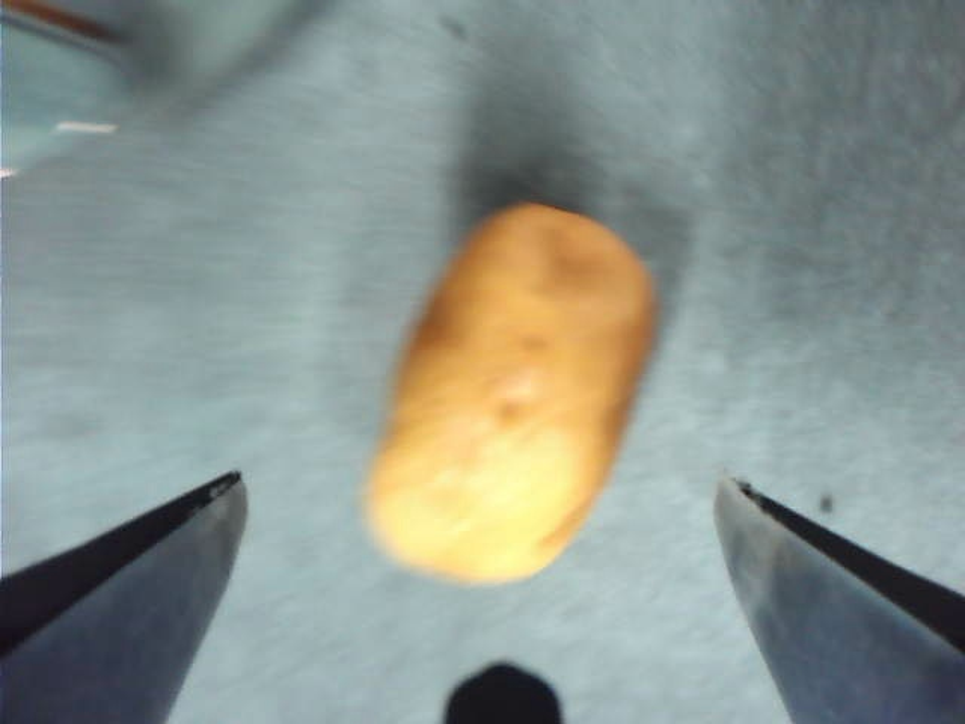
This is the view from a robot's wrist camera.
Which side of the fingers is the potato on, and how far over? right by 0.5 cm
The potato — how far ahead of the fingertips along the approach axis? 2.0 cm
